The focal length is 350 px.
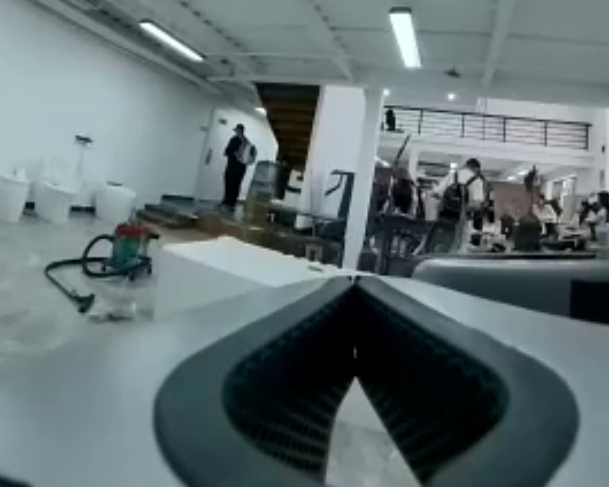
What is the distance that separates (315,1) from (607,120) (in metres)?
8.389

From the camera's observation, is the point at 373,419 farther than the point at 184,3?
No

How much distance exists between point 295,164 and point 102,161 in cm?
361.6

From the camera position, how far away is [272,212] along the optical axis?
19.778 ft

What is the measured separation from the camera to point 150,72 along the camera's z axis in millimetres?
5197

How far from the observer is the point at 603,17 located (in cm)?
200.5

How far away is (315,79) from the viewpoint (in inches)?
193.00

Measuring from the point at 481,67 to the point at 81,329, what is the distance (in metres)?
4.672

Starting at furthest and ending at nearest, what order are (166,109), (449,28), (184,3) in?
(166,109), (184,3), (449,28)

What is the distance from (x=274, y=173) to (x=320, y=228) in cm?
166.0

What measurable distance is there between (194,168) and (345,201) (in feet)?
11.196

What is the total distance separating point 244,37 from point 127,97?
2.217 metres

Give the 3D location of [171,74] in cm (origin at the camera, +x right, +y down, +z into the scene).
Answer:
(-248.2, -282.6, 557.7)

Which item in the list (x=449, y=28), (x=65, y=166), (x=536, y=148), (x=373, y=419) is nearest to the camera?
(x=373, y=419)

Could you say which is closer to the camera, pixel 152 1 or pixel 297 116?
pixel 152 1

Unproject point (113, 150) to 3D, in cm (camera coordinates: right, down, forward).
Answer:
(-306.0, -128.0, 518.5)

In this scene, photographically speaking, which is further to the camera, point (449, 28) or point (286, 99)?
point (286, 99)

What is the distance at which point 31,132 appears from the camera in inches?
153.20

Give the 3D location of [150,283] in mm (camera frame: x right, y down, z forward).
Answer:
(-1337, 400, 3138)

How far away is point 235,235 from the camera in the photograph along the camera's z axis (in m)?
5.584

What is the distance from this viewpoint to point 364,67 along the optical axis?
14.842ft

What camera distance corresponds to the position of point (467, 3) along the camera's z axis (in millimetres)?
2390

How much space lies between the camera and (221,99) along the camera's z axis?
6821 mm
